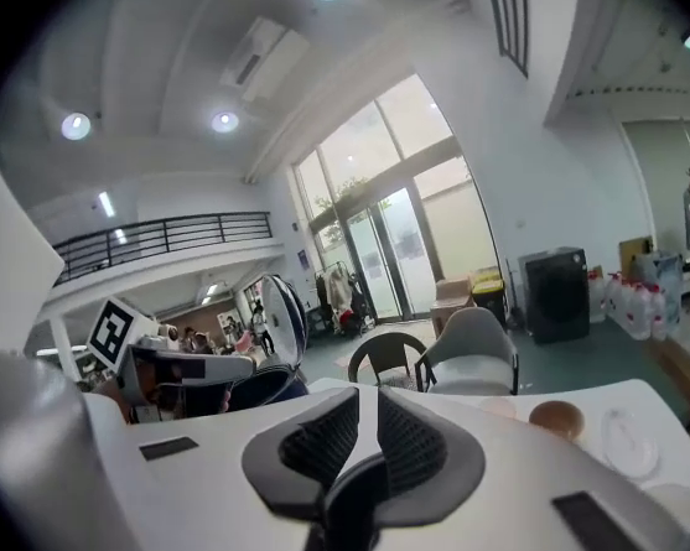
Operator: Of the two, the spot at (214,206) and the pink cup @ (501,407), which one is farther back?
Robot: The spot at (214,206).
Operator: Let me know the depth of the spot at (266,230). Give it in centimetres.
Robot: 568.2 cm.
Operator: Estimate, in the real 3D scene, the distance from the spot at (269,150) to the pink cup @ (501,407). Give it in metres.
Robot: 6.214 m.
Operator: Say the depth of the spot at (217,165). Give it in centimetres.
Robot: 462.7 cm.
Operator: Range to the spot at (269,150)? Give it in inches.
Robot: 182.4 in.
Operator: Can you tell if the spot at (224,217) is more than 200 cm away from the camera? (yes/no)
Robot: Yes.
